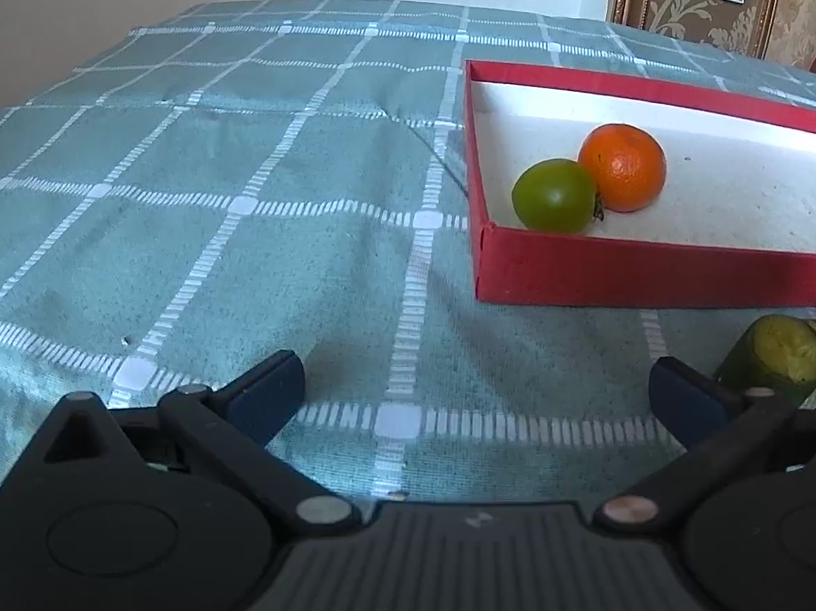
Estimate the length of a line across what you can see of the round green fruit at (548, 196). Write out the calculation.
Real size ≈ 3.6 cm
Opposite edges: (511, 196), (598, 196)
Size in pixels = 598 − 511 = 87 px
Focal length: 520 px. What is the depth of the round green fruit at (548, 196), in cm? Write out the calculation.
Distance from the camera = focal length × real size / size in pixels = 520 × 3.6 / 87 = 21.5 cm
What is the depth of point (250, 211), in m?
0.221
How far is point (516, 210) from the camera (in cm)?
21.4
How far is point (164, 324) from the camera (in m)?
0.159
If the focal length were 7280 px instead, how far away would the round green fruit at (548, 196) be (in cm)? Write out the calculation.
Distance from the camera = focal length × real size / size in pixels = 7280 × 3.6 / 87 = 301.2 cm
